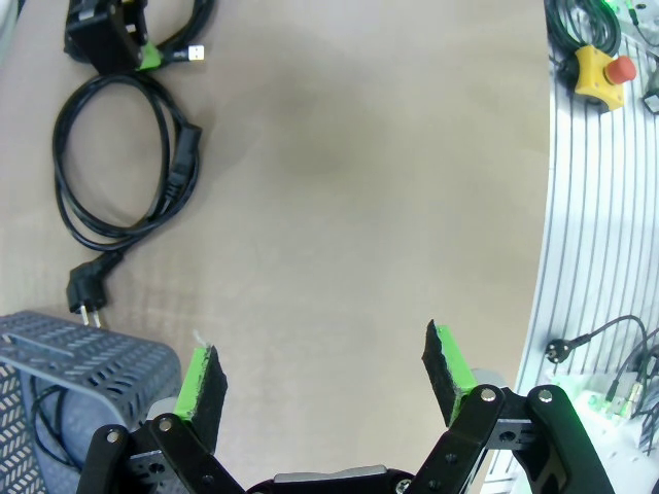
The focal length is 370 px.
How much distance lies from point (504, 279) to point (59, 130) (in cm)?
42.7

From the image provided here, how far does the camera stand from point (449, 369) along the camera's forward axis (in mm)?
108

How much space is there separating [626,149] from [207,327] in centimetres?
63.9

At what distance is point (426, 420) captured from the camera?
0.312 m

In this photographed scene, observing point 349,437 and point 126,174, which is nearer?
point 126,174

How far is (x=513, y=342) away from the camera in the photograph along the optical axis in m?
0.311

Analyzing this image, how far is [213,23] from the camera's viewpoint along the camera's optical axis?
0.279 metres

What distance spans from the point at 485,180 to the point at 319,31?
193mm

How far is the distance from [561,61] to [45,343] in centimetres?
68.5

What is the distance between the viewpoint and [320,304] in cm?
30.0

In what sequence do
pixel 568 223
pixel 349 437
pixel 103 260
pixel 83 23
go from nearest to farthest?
pixel 83 23 < pixel 103 260 < pixel 349 437 < pixel 568 223

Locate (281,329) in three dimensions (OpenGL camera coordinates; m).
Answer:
(-0.040, -0.063, -0.301)

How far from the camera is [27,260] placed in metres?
0.287

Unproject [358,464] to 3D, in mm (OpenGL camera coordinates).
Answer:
(26, -200, -313)

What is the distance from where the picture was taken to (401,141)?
294 mm

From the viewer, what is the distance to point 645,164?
1.480ft
